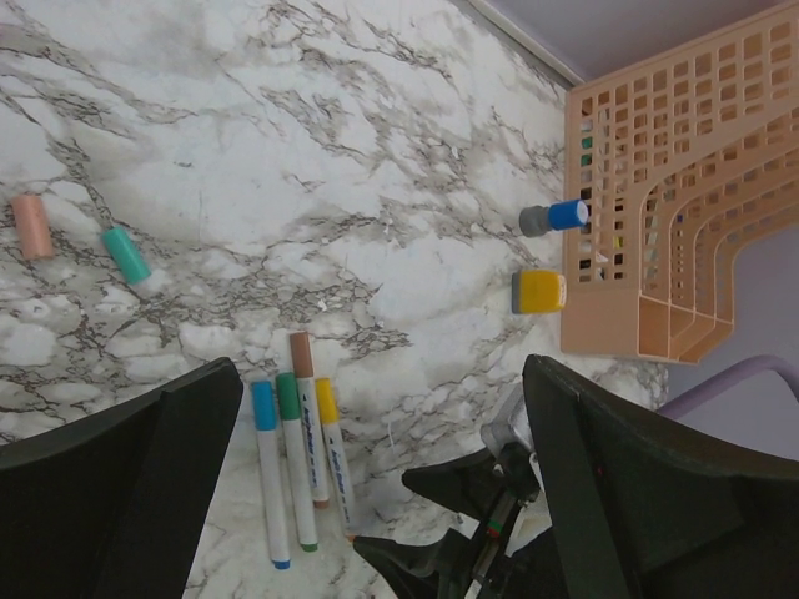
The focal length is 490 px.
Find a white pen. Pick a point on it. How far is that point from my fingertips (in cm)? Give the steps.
Where the fingertips would meet: pixel (380, 367), depth ≈ 14.9 cm
White pen: pixel (262, 389), depth ≈ 31.3 cm
Forward = object depth − fingertip depth = 31.3 − 14.9 = 16.4 cm
Right of the fingertips ≈ -8.3 cm
Down from the fingertips ≈ 3.5 cm
Total distance = √(forward² + right² + down²) = √(16.4² + (-8.3)² + 3.5²) = 18.7 cm
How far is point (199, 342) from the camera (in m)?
0.294
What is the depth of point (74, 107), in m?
0.256
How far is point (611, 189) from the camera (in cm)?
53.9
